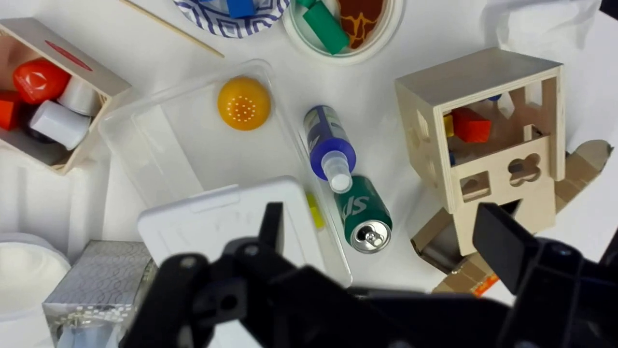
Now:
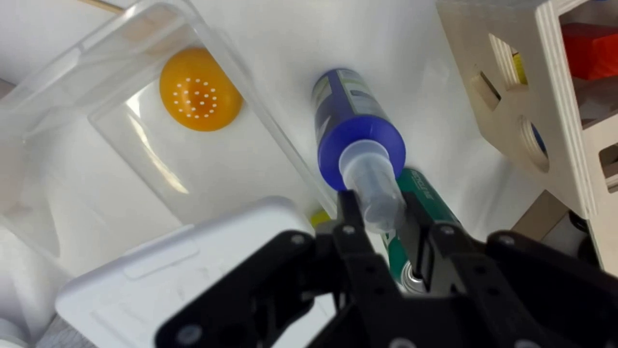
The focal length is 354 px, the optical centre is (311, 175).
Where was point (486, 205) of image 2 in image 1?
[408, 209]
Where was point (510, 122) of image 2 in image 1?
[423, 158]
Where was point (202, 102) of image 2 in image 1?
[245, 112]
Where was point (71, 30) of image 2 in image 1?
[170, 52]
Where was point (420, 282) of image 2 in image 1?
[362, 242]
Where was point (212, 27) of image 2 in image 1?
[260, 68]
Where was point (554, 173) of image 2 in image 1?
[439, 187]
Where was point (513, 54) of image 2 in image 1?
[426, 123]
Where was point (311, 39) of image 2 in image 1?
[318, 87]
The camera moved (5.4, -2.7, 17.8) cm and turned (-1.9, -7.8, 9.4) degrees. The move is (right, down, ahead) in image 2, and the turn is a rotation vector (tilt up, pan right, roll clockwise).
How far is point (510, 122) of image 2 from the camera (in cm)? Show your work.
Match in image 1: (423, 158)
Lens distortion: small
Without the rotation = (423, 158) rotated by (1.9, 7.8, -9.4) degrees = (473, 122)
Parallax in x = 473 - 510 = -37 px
Pixels from centre = 473 - 311 = 162 px
Depth = (focal length * move right - pixels from centre * move ahead) / parallax = (354 * 5.4 - 162 * 17.8) / (-37) = (1911.6 - 2883.6) / (-37) = -972 / (-37) = 26.3 cm
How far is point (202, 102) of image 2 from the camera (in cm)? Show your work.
Match in image 1: (245, 112)
Lens distortion: small
Without the rotation = (245, 112) rotated by (1.9, 7.8, -9.4) degrees = (283, 109)
Parallax in x = 283 - 202 = 81 px
Pixels from centre = 283 - 311 = -28 px
Depth = (focal length * move right - pixels from centre * move ahead) / parallax = (354 * 5.4 - (-28) * 17.8) / 81 = (1911.6 - (-498.4)) / 81 = 2410 / 81 = 29.8 cm
